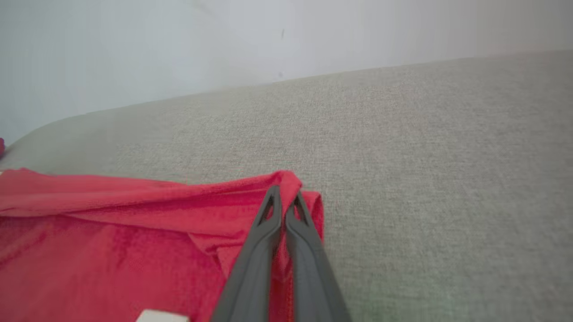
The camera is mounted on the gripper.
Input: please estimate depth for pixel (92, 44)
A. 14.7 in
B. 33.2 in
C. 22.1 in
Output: C
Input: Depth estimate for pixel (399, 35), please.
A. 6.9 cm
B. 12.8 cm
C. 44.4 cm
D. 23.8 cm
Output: C
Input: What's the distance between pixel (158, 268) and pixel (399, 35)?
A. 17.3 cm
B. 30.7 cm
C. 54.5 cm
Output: C
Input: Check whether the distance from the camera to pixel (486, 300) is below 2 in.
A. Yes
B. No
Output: B
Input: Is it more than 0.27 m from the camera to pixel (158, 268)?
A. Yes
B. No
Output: B
